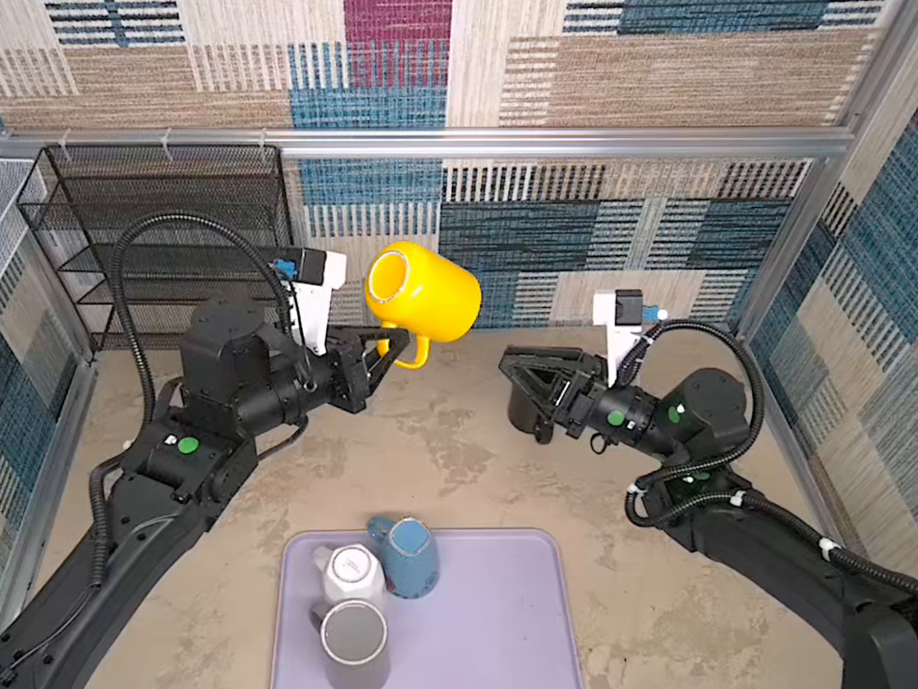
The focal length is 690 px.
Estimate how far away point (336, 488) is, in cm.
104.0
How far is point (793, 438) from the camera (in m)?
1.140
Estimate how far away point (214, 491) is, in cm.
52.6
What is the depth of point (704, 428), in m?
0.606
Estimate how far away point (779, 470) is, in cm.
105.9
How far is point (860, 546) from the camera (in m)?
0.986
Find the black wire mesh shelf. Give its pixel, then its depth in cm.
(131, 236), 53.9 cm
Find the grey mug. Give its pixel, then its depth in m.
(353, 633), 0.780 m
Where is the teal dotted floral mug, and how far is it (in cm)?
(407, 548), 85.3 cm
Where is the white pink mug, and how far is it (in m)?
(353, 570), 0.832 m
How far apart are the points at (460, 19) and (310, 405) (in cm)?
55.7
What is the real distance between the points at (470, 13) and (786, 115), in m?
0.479
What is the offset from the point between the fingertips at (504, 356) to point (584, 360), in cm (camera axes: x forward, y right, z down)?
-2.8, 7.5, 0.6
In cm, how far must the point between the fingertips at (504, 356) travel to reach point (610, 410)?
11.9
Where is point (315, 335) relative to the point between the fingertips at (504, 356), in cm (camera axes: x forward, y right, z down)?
-11.2, -18.6, -1.1
